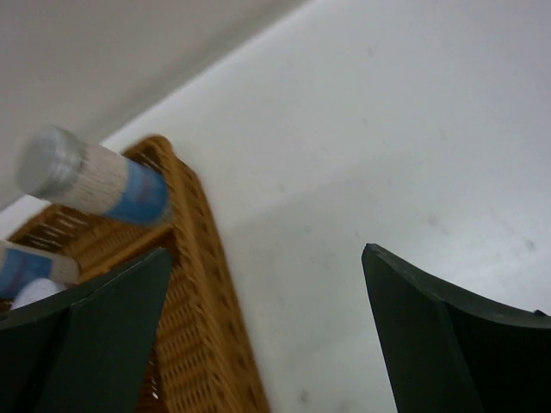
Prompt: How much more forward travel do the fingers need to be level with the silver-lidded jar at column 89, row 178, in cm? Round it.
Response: 11 centimetres forward.

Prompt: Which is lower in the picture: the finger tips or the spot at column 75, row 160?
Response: In the picture, the finger tips appear lower than the spot at column 75, row 160.

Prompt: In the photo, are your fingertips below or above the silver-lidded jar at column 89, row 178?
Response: In the photo, the fingertips are below the silver-lidded jar at column 89, row 178.

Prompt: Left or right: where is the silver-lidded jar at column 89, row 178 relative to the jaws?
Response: Looks like left.

